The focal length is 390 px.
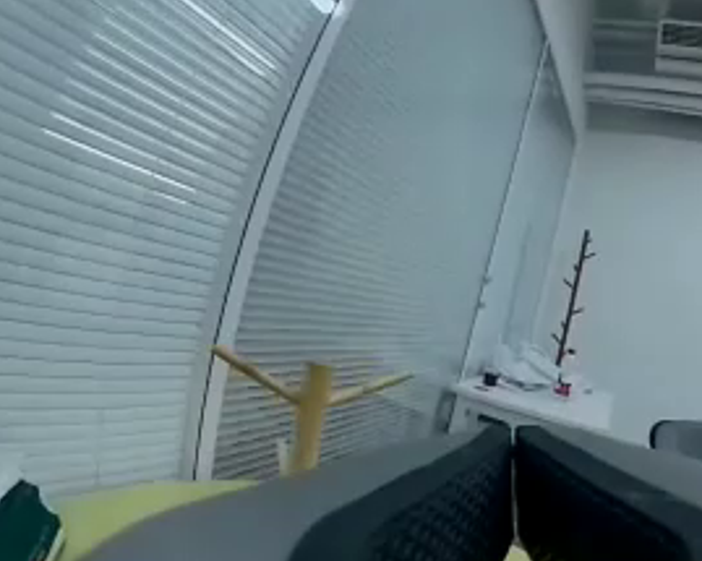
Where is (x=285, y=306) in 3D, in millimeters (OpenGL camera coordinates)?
(-125, -50, -802)

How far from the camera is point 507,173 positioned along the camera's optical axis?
1.45 meters

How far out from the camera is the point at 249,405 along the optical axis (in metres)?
0.78

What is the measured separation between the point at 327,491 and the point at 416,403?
1.27 m

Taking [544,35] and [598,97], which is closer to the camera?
[544,35]

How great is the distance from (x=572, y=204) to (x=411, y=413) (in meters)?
1.90

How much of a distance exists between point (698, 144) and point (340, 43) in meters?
2.66

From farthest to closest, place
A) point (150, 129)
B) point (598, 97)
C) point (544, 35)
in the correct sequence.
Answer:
point (598, 97) > point (544, 35) > point (150, 129)

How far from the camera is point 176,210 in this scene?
0.61m

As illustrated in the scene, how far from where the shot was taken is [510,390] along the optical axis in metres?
1.48

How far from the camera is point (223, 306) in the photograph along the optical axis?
0.68 metres

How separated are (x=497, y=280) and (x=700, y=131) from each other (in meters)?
2.04

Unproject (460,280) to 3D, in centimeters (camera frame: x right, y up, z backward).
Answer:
(37.3, -0.4, -134.5)

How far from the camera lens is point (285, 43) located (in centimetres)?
64.4

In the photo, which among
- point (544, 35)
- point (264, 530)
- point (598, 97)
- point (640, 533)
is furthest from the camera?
point (598, 97)

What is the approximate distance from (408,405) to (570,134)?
6.440 ft

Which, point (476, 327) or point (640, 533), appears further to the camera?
point (476, 327)

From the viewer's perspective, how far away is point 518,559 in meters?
0.55

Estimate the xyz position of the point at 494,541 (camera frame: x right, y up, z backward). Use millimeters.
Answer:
(29, -64, -83)

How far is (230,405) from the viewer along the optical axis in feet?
2.46

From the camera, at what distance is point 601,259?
2.18 meters

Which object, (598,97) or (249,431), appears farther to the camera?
(598,97)

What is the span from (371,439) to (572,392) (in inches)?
37.06
